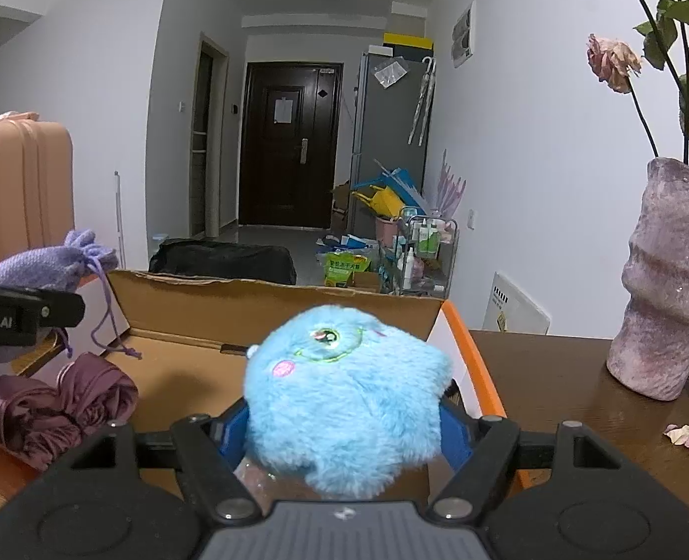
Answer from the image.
the spot at pixel (570,291) depth = 81 cm
viewer distance to the spot at pixel (344,263) = 249 cm
the spot at pixel (338,258) to the spot at pixel (447,449) dist = 242 cm
front-most of the spot at pixel (338,258), the spot at pixel (440,331) = The spot at pixel (440,331)
farther object (the spot at pixel (447,449) | the spot at pixel (493,217)) = The spot at pixel (493,217)
depth reading for the spot at pixel (651,216) = 27 cm
